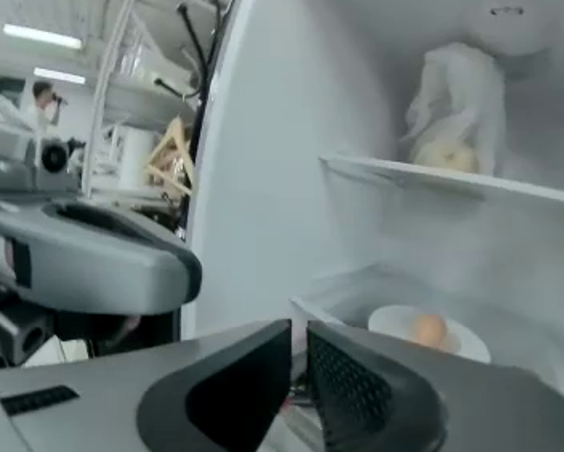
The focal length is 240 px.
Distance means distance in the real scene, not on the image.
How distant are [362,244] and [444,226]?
17.4 cm

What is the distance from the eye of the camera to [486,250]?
1.194ft

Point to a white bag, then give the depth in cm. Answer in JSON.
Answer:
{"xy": [454, 114], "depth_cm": 25.5}

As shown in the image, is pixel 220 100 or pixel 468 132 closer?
pixel 220 100

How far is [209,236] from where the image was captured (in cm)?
23.7

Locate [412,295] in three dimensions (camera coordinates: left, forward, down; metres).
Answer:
(-0.273, 0.464, 0.152)

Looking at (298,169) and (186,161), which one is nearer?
(298,169)

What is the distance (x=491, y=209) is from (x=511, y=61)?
0.858 ft

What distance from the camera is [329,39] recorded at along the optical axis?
257mm

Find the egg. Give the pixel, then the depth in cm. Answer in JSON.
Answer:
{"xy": [431, 329], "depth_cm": 23.5}

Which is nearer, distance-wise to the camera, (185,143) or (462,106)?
(462,106)

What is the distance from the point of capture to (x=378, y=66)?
13.34 inches

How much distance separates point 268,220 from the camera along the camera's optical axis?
0.917 feet

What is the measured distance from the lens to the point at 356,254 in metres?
0.44

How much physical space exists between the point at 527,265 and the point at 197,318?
526 millimetres

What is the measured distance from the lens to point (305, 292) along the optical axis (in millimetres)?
359

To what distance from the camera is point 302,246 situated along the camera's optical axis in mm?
330

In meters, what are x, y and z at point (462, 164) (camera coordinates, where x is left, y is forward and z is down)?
(-0.246, 0.273, -0.082)

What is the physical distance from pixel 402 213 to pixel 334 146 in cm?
26.3
